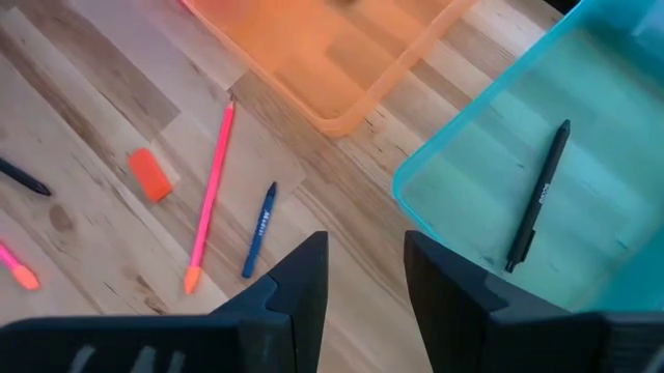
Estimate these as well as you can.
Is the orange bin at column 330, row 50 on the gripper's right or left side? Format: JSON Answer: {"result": "left"}
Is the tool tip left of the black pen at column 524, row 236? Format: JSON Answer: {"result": true}
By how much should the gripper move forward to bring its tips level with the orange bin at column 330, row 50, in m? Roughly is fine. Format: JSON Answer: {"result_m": 0.26}
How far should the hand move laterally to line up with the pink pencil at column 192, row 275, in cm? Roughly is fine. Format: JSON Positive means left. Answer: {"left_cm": 14}
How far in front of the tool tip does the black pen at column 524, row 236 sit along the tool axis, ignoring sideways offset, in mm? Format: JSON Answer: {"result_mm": 155}
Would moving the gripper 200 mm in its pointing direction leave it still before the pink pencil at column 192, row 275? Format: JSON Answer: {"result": false}
